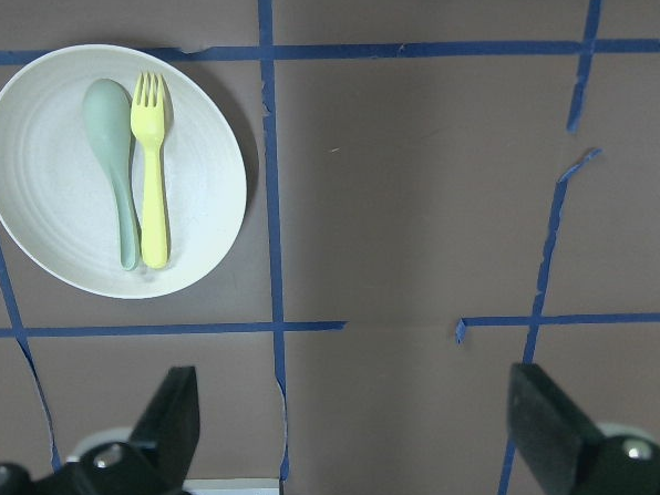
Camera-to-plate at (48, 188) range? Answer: 41.9 centimetres
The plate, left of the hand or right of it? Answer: Left
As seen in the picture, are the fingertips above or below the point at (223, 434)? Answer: Above
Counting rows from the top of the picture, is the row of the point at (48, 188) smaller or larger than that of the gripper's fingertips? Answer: Smaller
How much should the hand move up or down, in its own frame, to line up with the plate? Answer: Up 3.4 centimetres
